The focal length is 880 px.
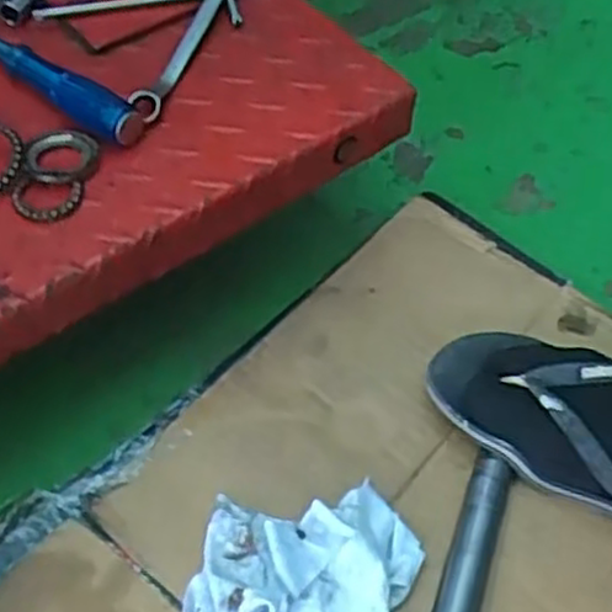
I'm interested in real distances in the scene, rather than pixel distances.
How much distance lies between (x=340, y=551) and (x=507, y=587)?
0.348 feet

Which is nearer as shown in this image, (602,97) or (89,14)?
(89,14)

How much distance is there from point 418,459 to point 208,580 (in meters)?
0.160

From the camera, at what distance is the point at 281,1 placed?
63.2cm

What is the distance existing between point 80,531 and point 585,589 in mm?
304

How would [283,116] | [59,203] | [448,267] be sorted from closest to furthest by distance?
1. [59,203]
2. [283,116]
3. [448,267]

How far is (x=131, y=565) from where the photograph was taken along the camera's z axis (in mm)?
523

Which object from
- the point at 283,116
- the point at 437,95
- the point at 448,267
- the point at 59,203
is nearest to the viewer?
the point at 59,203

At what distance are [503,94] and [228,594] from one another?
54.0 cm

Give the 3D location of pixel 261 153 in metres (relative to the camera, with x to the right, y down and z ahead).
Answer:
(-0.027, -0.093, 0.540)

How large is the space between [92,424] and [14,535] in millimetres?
89

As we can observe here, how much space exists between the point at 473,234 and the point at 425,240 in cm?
3.9

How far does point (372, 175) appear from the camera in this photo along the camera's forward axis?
2.413 ft

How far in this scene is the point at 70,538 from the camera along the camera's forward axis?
20.81 inches

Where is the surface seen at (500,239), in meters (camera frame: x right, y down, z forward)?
(0.152, -0.052, 0.691)

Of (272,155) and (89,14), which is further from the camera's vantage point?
(89,14)

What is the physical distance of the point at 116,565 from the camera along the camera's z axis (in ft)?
1.714

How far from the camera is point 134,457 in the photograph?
1.852 ft

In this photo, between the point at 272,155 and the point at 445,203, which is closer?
the point at 272,155

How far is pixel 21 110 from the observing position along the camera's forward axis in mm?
559

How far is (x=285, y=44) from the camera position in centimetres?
60.1

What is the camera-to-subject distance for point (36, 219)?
1.640 ft

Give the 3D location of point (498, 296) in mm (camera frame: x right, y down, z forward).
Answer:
(142, -7, 658)
